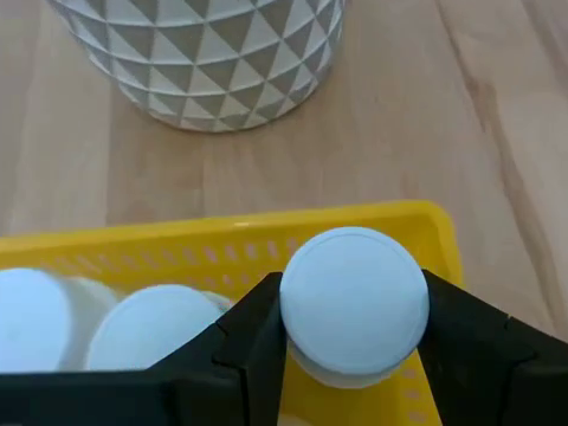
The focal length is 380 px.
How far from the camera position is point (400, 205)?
11.6 cm

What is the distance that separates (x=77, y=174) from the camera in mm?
195

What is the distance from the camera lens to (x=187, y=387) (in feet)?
0.14

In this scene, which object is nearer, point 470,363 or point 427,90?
point 470,363

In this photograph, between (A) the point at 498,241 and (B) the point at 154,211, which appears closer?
(A) the point at 498,241

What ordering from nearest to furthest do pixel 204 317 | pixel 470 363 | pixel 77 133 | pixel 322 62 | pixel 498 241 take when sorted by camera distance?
pixel 470 363 → pixel 204 317 → pixel 498 241 → pixel 322 62 → pixel 77 133

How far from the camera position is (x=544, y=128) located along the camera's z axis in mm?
179

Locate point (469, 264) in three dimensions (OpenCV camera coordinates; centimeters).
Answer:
(7.9, 2.2, 15.9)

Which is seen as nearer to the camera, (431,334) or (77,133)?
(431,334)

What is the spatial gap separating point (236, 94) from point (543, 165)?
0.478 feet

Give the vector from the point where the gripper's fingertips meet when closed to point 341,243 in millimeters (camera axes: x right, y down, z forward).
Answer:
(-2, -13, -11)

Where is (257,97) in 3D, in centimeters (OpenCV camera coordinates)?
(-1.2, -5.1, 17.3)

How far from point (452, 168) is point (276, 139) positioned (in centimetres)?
8.6

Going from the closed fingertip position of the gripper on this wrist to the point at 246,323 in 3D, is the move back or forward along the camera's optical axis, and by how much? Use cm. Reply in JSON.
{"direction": "back", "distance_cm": 3.4}

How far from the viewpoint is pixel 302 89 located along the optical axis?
0.18 m

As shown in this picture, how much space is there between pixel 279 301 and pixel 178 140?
13.3 cm

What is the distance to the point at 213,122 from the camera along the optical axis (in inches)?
7.20

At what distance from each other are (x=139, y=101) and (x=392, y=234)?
12.8cm

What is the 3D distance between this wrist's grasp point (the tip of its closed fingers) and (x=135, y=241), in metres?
0.07

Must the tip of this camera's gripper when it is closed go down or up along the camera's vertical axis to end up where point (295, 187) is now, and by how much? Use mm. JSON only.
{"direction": "up", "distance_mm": 33}

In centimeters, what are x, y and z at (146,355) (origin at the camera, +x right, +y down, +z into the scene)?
(-3.2, 3.3, 8.9)

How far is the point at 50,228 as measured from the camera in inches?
7.29

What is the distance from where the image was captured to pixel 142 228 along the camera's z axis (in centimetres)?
12.1

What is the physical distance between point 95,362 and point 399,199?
0.13 m

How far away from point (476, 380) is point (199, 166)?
0.507ft

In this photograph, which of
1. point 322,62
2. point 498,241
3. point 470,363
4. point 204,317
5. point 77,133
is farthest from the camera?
point 77,133

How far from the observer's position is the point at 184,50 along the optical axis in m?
0.14
